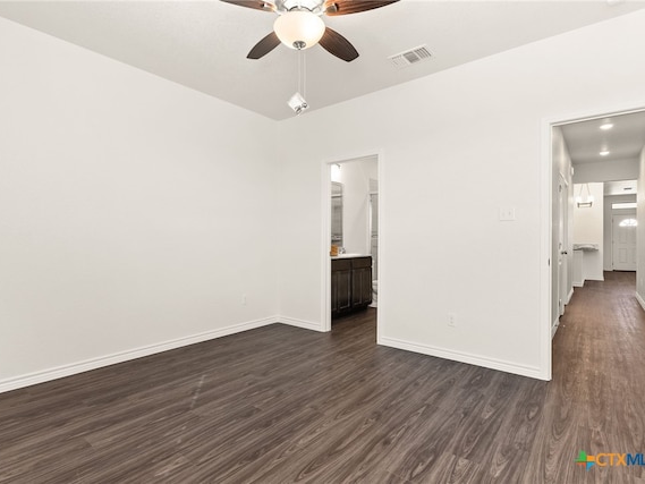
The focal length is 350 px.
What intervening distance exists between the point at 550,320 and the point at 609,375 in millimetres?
666

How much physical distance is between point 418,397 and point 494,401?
0.52 m

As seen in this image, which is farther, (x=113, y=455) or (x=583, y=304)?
(x=583, y=304)

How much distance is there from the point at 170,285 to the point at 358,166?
440cm

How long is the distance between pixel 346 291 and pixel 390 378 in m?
2.25

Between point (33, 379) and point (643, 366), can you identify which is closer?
point (33, 379)

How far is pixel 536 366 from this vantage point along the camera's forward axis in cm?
296

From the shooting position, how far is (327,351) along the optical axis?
3.56m

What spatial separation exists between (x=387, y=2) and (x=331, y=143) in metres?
2.33

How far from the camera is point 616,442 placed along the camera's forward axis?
201 cm

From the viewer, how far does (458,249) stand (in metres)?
3.37

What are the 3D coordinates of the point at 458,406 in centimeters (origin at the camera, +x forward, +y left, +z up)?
(244, -93, -113)

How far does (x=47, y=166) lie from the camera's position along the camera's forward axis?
2747 mm

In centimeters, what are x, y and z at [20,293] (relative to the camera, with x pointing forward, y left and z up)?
(261, 234, -40)

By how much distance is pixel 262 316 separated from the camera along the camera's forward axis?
466 cm

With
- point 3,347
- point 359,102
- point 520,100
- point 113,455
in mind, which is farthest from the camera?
point 359,102

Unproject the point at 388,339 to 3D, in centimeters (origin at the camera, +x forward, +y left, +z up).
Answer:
(380, -71, -106)

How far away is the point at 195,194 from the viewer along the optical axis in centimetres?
387

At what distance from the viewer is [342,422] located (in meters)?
2.20

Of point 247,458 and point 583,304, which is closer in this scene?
point 247,458

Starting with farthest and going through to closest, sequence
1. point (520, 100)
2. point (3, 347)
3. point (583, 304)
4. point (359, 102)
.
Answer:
point (583, 304)
point (359, 102)
point (520, 100)
point (3, 347)

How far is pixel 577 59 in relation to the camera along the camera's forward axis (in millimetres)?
2798

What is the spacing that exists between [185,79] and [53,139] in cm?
140
